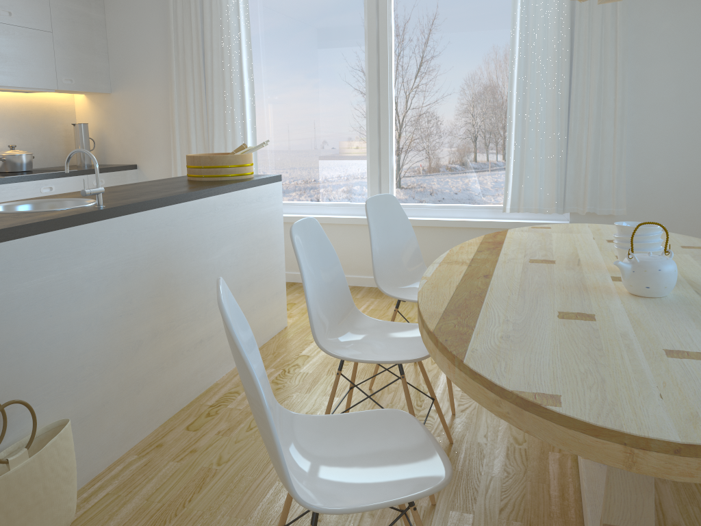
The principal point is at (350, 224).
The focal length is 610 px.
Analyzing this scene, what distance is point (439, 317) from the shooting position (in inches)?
62.2

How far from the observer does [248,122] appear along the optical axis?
4.72 m

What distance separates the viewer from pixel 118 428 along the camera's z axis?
230cm

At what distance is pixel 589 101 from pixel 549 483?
8.78ft

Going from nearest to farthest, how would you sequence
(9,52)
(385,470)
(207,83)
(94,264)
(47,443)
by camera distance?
(385,470), (47,443), (94,264), (9,52), (207,83)

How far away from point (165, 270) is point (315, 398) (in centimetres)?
89

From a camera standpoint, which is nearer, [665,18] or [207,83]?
[665,18]

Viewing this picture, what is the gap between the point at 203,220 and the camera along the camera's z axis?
2.83 metres

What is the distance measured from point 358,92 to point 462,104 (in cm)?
79

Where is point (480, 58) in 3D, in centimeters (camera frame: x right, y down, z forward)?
(92, -117, 428)

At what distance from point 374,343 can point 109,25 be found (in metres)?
4.09

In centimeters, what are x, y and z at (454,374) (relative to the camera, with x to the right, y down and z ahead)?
(23, 33, 133)

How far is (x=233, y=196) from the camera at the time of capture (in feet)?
10.1

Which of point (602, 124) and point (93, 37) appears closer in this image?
point (602, 124)

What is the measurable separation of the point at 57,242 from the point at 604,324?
1.67 m

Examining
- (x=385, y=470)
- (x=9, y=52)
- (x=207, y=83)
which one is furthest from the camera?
(x=207, y=83)

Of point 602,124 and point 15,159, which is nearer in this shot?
point 602,124

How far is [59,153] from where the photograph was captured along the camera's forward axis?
16.8 ft

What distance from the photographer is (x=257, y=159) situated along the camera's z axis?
4.92 meters

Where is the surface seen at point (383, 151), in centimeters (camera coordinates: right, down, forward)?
(24, -55, 456)

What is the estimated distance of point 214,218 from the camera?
2.93 metres

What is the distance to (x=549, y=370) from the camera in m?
1.22

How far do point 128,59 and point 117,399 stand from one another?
3.55 m
